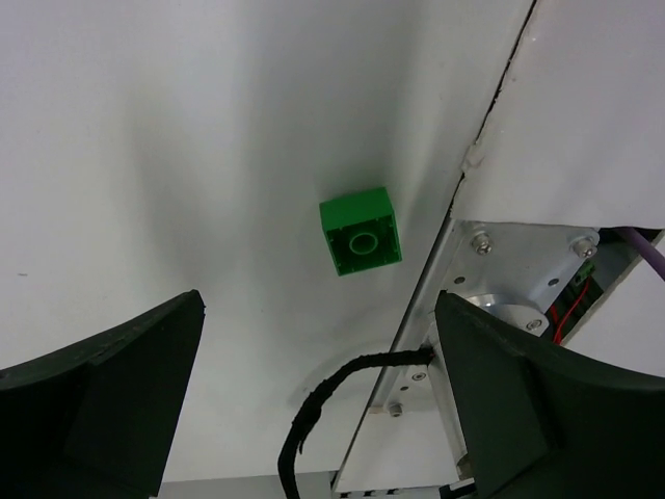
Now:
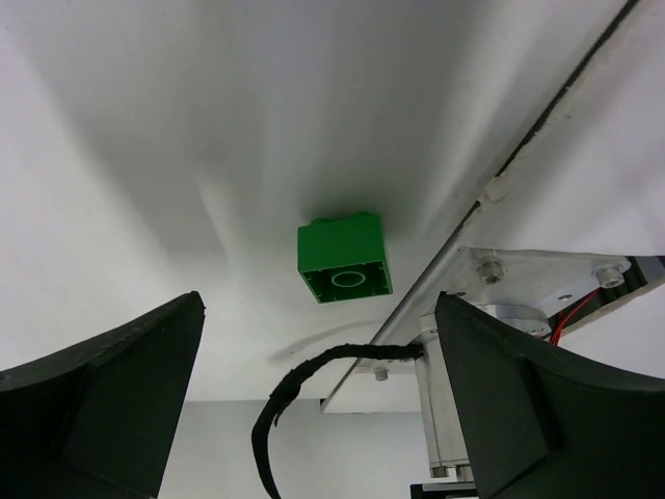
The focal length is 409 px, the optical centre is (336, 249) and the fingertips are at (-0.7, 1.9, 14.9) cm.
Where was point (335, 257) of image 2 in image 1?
[352, 217]
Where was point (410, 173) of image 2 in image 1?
[407, 144]
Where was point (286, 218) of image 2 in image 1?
[308, 197]
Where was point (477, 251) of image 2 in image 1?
[468, 223]
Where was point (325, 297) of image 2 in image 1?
[344, 268]
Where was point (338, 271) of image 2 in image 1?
[355, 233]
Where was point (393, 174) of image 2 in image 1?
[393, 145]
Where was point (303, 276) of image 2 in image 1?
[327, 236]
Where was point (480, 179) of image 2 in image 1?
[461, 150]
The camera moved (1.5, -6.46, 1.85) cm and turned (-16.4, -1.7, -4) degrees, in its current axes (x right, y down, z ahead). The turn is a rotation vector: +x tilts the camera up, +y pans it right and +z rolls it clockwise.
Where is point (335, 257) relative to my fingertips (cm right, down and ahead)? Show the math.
In image 1: (352, 217)
Lens distortion: small
Corrected for the turn = (352, 217) rotated by (16.4, 1.7, 4) degrees = (372, 95)
Disparity in y = 95 - 257 = -162 px
Pixels from centre = 95 - 249 = -154 px
Depth = (focal length · move down - pixels from centre · move ahead) / disparity = (409 · (-6.46) - (-154) · 1.85) / (-162) = (-2642.14 - (-284.9)) / (-162) = -2357.24 / (-162) = 14.6 cm
Right of the camera = (x - centre x) · depth / focal length = (335 - 336) · 14.6 / 409 = 0.0 cm
Down from the camera = (y - centre y) · depth / focal length = (257 - 249) · 14.6 / 409 = 0.3 cm
From the fingertips = (right, down, depth) - fingertips = (0.0, 0.3, 14.6) - (-0.7, 1.9, 14.9) = (0.7, -1.6, -0.3) cm
Between the fingers? maybe
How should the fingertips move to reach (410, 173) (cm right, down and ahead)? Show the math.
In image 1: (407, 144)
Lens distortion: small
Corrected for the turn = (407, 144) rotated by (16.4, 1.7, 4) degrees = (442, 11)
Disparity in y = 11 - 173 = -162 px
Pixels from centre = 11 - 249 = -238 px
Depth = (focal length · move down - pixels from centre · move ahead) / disparity = (409 · (-6.46) - (-238) · 1.85) / (-162) = (-2642.14 - (-440.3)) / (-162) = -2201.84 / (-162) = 13.6 cm
Right of the camera = (x - centre x) · depth / focal length = (410 - 336) · 13.6 / 409 = 2.5 cm
Down from the camera = (y - centre y) · depth / focal length = (173 - 249) · 13.6 / 409 = -2.5 cm
From the fingertips = (right, down, depth) - fingertips = (2.5, -2.5, 13.6) - (-0.7, 1.9, 14.9) = (3.2, -4.4, -1.3) cm
Between the fingers? no
